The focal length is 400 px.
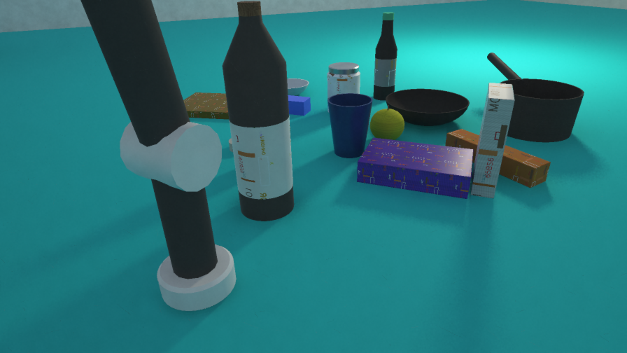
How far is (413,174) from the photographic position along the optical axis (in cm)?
68.6

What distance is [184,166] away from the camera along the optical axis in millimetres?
389

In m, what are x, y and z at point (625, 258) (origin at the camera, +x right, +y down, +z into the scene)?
(0.410, 0.108, 0.531)

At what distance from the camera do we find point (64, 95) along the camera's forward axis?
50.66 inches

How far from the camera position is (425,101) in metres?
1.068

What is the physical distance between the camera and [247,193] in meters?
0.614

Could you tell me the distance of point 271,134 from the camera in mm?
567

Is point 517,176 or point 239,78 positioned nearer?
point 239,78

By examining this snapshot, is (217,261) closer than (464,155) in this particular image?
Yes

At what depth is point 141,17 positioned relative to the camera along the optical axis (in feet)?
1.074

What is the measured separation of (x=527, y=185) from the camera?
0.702 m

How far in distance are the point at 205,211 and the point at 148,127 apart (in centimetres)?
11.6

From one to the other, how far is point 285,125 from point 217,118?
52.4cm

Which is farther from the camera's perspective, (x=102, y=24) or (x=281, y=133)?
(x=281, y=133)

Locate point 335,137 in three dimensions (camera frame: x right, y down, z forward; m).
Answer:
(0.044, -0.078, 0.814)

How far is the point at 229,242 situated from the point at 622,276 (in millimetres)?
513

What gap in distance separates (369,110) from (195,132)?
462 mm
